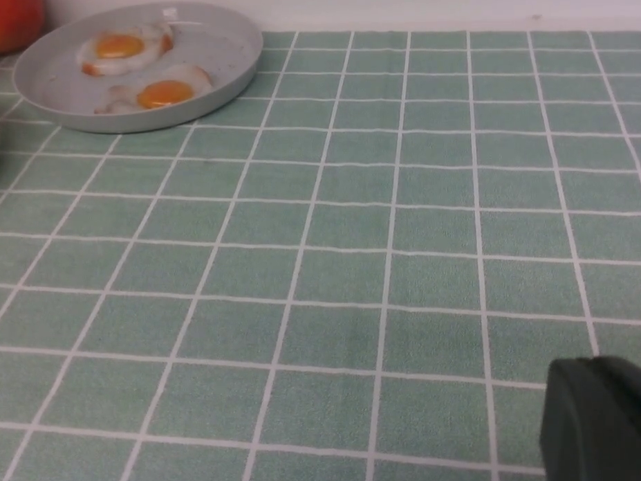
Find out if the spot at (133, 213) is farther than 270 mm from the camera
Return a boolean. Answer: True
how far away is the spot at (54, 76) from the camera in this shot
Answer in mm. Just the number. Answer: 504
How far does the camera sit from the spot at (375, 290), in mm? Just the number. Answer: 318
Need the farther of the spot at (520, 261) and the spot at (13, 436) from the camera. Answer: spot at (520, 261)
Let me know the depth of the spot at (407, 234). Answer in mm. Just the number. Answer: 350
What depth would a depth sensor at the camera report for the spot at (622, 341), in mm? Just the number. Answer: 283
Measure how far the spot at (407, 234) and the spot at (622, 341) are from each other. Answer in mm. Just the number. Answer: 122
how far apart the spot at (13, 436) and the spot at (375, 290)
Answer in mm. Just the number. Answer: 175
